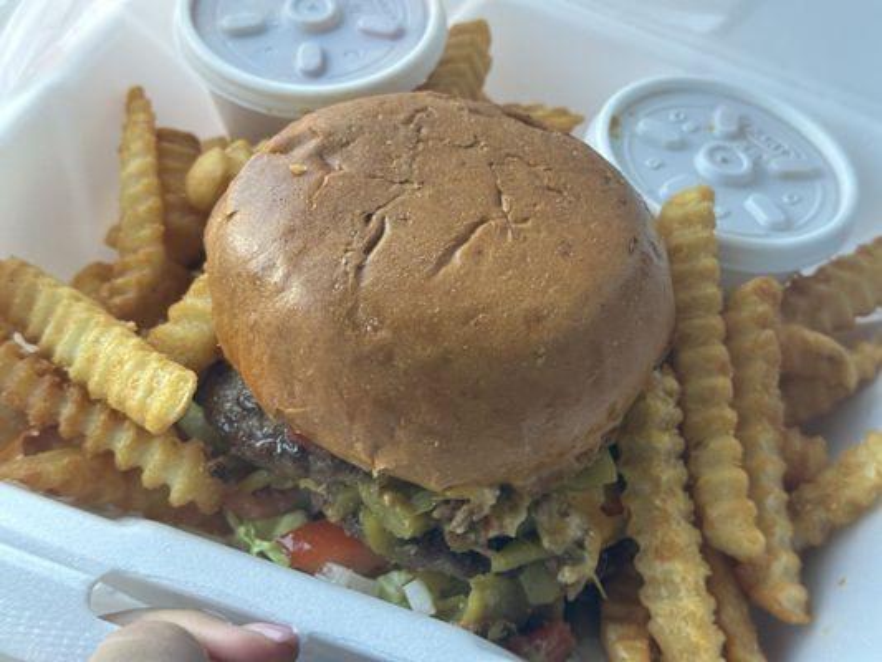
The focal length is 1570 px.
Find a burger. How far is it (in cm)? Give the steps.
Pixel: (431, 351)
Edge pixels: (406, 98), (460, 624)
Span in pixels = √((460 - 406)² + (624 - 98)²) = 529 px
True span ≈ 11.1 cm
Distance from the camera = focal length × true span / span in pixels = 1570 × 11.1 / 529 = 32.9 cm
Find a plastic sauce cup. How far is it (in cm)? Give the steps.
Pixel: (738, 163)
Edge pixels: (609, 100), (848, 232)
Span in pixels = √((848 - 609)² + (232 - 100)²) = 273 px
True span ≈ 7.3 cm
Distance from the camera = focal length × true span / span in pixels = 1570 × 7.3 / 273 = 42.0 cm
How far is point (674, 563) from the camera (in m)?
0.340
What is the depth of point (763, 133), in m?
0.436
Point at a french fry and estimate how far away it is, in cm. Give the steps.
Pixel: (705, 376)
Edge pixels: (685, 191), (732, 555)
Span in pixels = √((732 - 685)² + (555 - 191)²) = 367 px
True span ≈ 8.4 cm
Distance from the camera = focal length × true span / span in pixels = 1570 × 8.4 / 367 = 35.9 cm
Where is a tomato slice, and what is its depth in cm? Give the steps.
Pixel: (328, 548)
Edge pixels: (278, 538), (384, 561)
Span in pixels = √((384 - 278)² + (561 - 538)²) = 108 px
True span ≈ 2.5 cm
Distance from the camera = focal length × true span / span in pixels = 1570 × 2.5 / 108 = 36.3 cm
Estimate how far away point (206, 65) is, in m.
0.414
